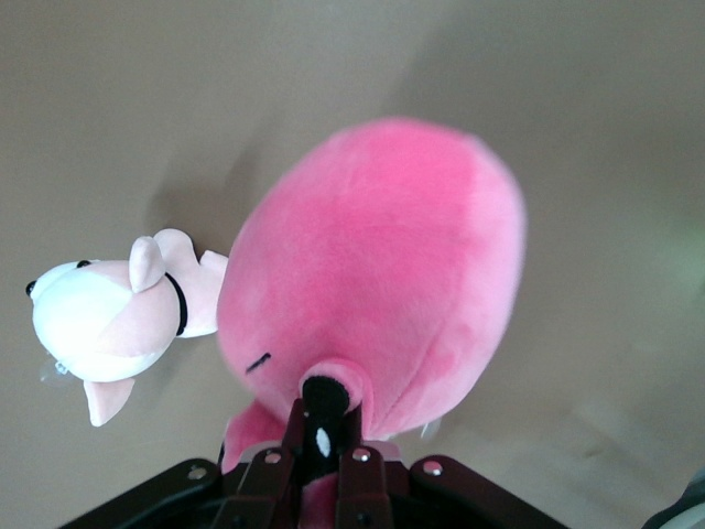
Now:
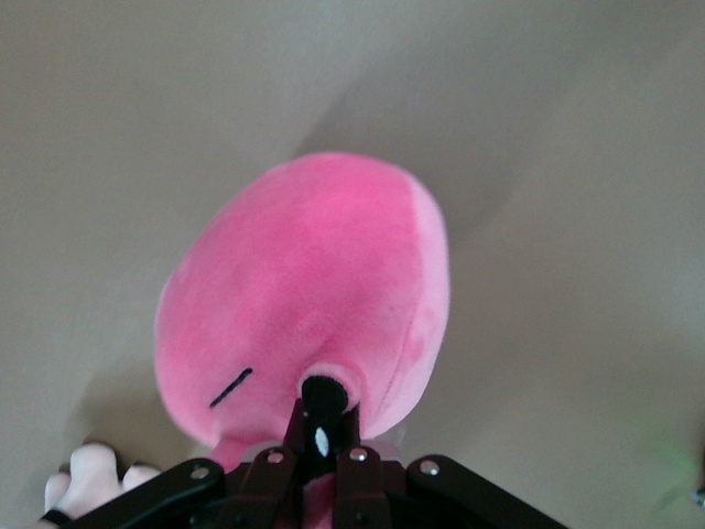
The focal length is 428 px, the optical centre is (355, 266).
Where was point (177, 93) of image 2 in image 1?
out of view
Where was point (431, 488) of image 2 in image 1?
on the gripper
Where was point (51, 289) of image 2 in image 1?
[134, 61]
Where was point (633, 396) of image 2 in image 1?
[676, 158]
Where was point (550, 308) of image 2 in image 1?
[592, 60]
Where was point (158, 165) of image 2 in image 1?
out of view
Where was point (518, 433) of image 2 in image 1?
[567, 206]
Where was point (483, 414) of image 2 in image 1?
[533, 185]
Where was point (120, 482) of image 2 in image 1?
[197, 265]
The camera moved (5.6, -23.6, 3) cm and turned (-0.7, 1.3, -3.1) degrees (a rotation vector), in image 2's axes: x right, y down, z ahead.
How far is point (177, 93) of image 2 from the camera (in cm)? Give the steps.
In image 1: out of view, so can't triangulate
Depth by eye ~ 32.0 cm
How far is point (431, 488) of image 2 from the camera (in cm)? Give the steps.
In image 1: it moves with the camera, so can't triangulate
Depth by eye ~ 10.3 cm
